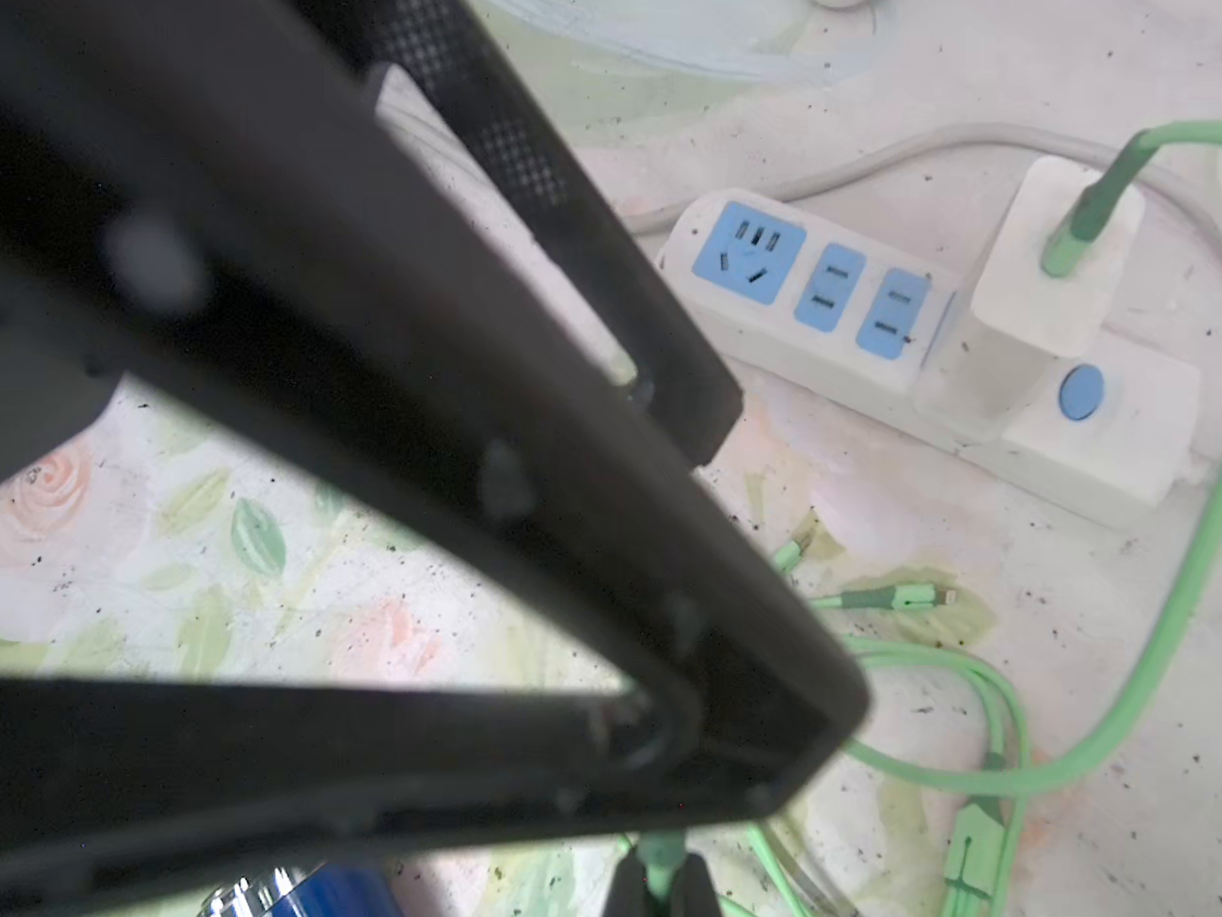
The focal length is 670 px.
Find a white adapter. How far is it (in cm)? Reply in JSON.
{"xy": [988, 364], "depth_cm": 18.8}
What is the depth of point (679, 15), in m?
0.319
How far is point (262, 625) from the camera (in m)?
0.257
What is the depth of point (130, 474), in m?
0.279
